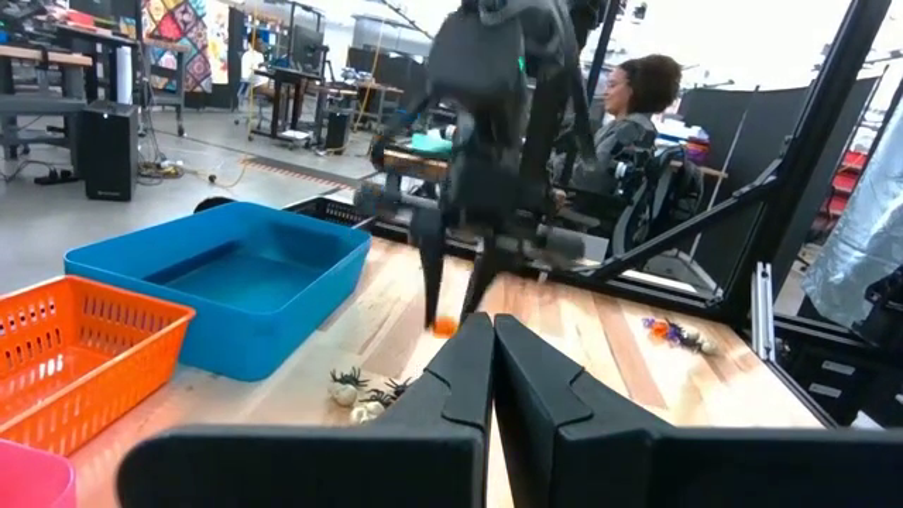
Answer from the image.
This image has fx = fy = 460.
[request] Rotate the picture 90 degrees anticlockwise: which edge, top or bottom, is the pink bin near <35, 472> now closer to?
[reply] Bottom
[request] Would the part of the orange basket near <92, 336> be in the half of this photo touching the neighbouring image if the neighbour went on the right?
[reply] No
